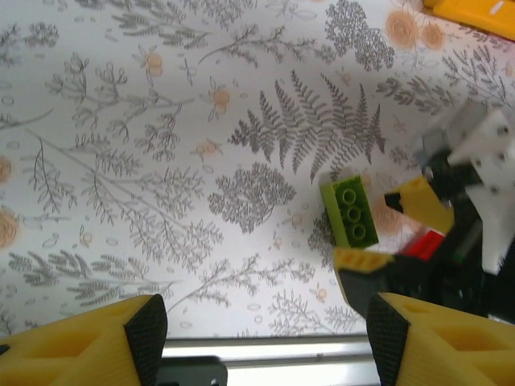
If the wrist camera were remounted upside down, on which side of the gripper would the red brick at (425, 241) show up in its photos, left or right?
Left

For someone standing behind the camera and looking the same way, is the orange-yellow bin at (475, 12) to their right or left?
Right

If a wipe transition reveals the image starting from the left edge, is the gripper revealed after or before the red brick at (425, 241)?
Before

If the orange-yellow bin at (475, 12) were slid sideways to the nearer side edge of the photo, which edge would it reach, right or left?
Right

